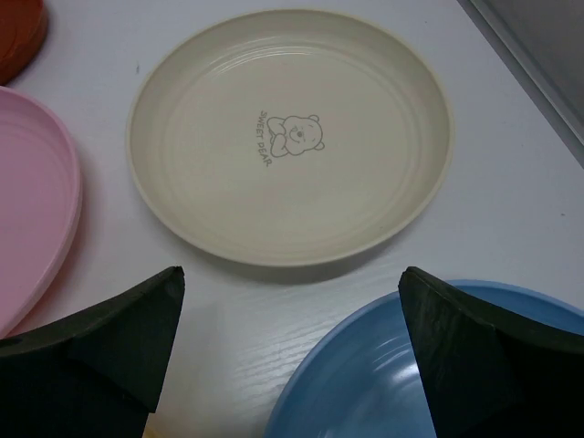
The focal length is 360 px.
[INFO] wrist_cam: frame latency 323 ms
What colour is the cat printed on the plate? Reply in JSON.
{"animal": "bear, not cat", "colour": "grey"}

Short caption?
Colourful plates on a white surface

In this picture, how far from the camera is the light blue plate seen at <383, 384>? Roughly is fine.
17 centimetres

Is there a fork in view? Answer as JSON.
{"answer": "no"}

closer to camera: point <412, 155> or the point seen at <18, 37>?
point <412, 155>

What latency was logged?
323 ms

